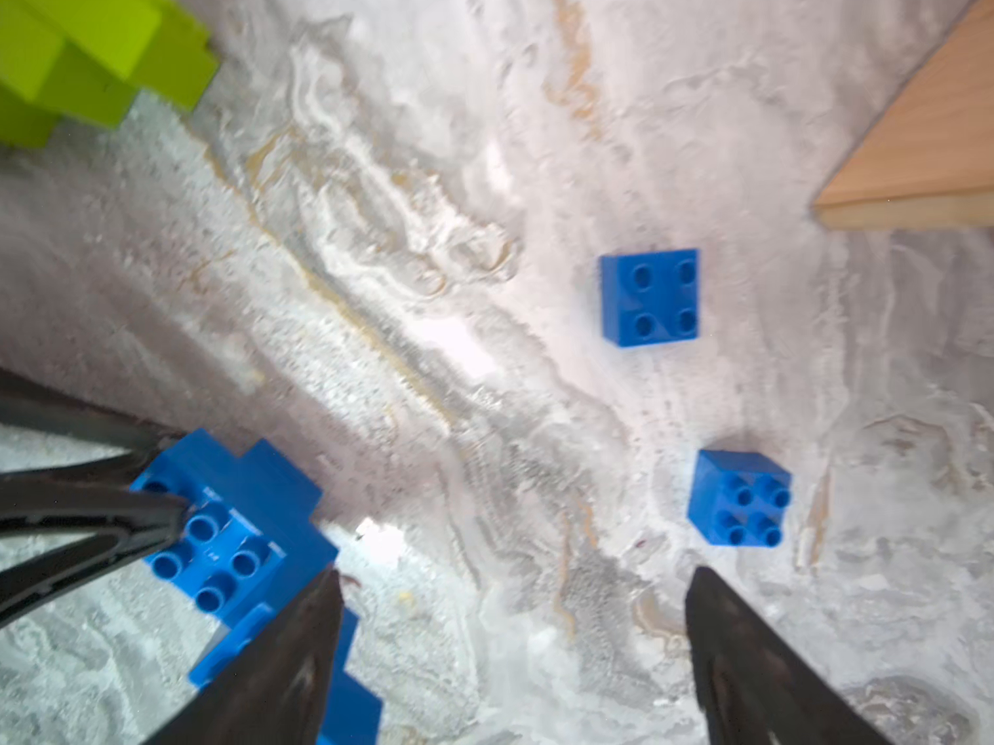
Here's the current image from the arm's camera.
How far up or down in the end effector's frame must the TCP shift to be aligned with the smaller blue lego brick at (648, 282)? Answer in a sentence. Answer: In gripper coordinates, the vertical correction needed to align with the smaller blue lego brick at (648, 282) is 36 mm up.
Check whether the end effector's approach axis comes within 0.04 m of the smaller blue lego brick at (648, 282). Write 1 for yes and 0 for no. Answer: 0
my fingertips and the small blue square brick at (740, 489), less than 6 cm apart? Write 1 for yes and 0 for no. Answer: 0
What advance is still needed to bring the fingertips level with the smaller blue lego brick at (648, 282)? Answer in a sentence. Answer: Along the tool axis, the smaller blue lego brick at (648, 282) sits beyond the tool tip by 86 mm.
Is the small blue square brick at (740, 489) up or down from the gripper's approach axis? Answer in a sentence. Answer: To aim directly at the small blue square brick at (740, 489), the end effector must shift, in its own frame, down.
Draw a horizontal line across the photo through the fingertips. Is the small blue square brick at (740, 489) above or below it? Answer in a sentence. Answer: The small blue square brick at (740, 489) appears above the fingertips in the photo.
